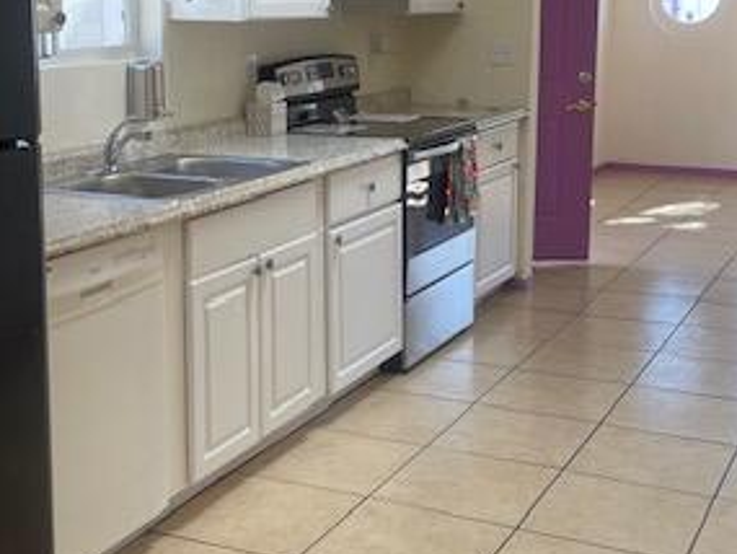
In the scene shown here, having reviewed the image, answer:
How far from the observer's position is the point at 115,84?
13.1 ft

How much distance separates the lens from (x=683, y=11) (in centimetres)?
948

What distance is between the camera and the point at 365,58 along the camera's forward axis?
18.8ft

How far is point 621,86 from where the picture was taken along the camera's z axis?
32.0 feet

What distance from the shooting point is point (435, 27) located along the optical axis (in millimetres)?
6026

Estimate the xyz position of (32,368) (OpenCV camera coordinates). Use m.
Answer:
(-0.70, 0.19, 2.51)

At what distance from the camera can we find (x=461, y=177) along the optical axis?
505cm

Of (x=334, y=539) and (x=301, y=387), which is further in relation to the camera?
(x=301, y=387)

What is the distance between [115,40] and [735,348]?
9.35ft

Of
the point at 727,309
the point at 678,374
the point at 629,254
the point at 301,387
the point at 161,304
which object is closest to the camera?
the point at 161,304

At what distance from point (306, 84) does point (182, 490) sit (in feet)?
6.89

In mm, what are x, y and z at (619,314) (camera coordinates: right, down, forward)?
(1168, 170, 5636)

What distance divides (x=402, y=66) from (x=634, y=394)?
2.32 metres

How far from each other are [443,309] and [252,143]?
1.16 m

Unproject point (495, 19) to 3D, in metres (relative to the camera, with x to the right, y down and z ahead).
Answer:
(0.63, -1.28, 5.93)

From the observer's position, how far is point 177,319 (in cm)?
330

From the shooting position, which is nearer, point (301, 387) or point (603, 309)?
point (301, 387)

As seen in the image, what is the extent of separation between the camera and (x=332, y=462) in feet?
12.8

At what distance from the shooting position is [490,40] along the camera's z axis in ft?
19.6

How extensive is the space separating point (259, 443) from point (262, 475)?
0.32 feet

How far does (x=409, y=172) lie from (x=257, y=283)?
46.0 inches

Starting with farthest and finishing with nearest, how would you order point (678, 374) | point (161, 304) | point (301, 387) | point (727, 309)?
point (727, 309) > point (678, 374) > point (301, 387) > point (161, 304)

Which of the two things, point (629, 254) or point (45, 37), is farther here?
point (629, 254)
